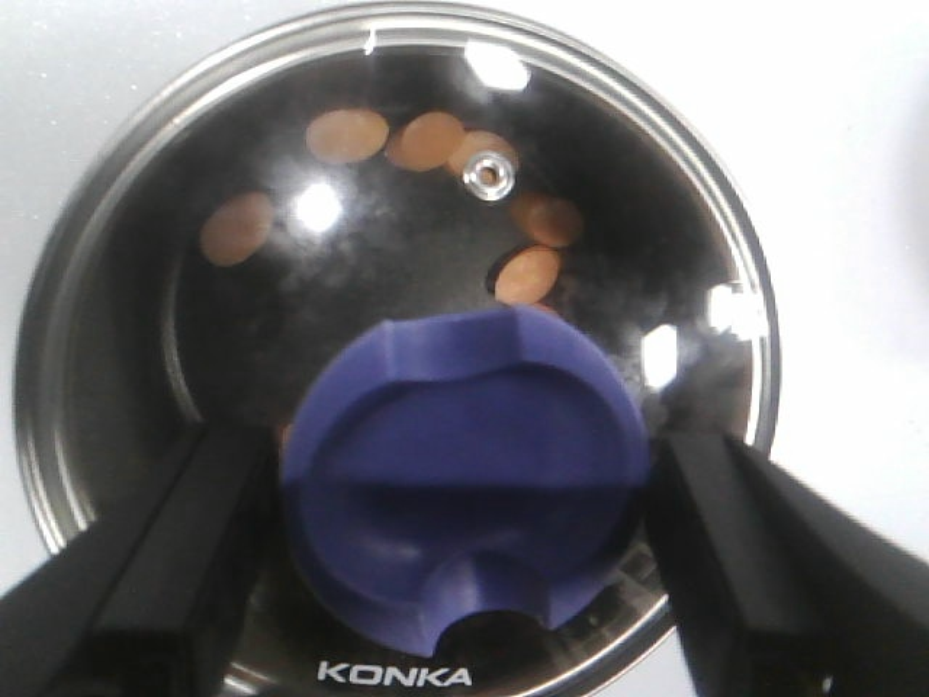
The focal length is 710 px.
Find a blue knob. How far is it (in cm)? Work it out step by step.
Pixel: (466, 458)
Endpoints: (445, 315), (482, 610)
Apparent span = sqrt((482 - 445)^2 + (610 - 315)^2) = 297 px
Physical span: about 4.6 cm
Distance from the camera = focal length * physical span / apparent span = 710 * 4.6 / 297 = 11.0 cm
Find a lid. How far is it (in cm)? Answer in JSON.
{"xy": [369, 166], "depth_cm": 22.9}
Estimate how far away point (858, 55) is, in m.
0.266
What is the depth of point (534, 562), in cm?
11.7
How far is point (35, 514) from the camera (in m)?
0.148
